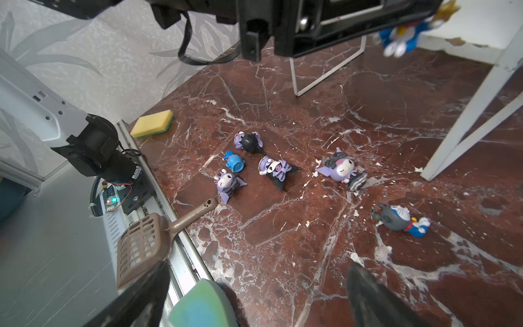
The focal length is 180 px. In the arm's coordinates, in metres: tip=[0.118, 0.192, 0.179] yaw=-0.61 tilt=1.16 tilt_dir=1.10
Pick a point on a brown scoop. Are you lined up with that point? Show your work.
Brown scoop: pixel (146, 241)
Going straight down, the gripper lands at: (297, 298)
Gap right in the picture ≈ -0.235 m
Gap up in the picture ≈ 0.080 m
Picture right, in the arm's axes = (cos(yaw), sin(yaw)) = (cos(-0.61), sin(-0.61)) = (0.820, -0.573)
Picture up, in the arm's axes = (-sin(yaw), cos(yaw)) = (0.573, 0.820)
Move = gap right × picture right + gap up × picture up = -0.235 × (0.820, -0.573) + 0.080 × (0.573, 0.820) = (-0.147, 0.200) m
Target = tip + move = (0.118, 0.192) + (-0.147, 0.200) = (-0.029, 0.392) m
Length of the move = √((-0.147)² + 0.200²) = 0.248 m
Lined up (within 0.02 m)? 0.248 ≥ 0.02, so no
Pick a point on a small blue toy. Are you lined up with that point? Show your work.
Small blue toy: pixel (235, 164)
Going straight down, the gripper lands at: (297, 298)
Gap right in the picture ≈ -0.082 m
Gap up in the picture ≈ 0.196 m
Picture right, in the arm's axes = (cos(yaw), sin(yaw)) = (cos(-0.61), sin(-0.61)) = (0.820, -0.573)
Picture up, in the arm's axes = (-sin(yaw), cos(yaw)) = (0.573, 0.820)
Move = gap right × picture right + gap up × picture up = -0.082 × (0.820, -0.573) + 0.196 × (0.573, 0.820) = (0.045, 0.208) m
Target = tip + move = (0.118, 0.192) + (0.045, 0.208) = (0.163, 0.400) m
Length of the move = √(0.045² + 0.208²) = 0.213 m
Lined up (within 0.02 m)? 0.213 ≥ 0.02, so no
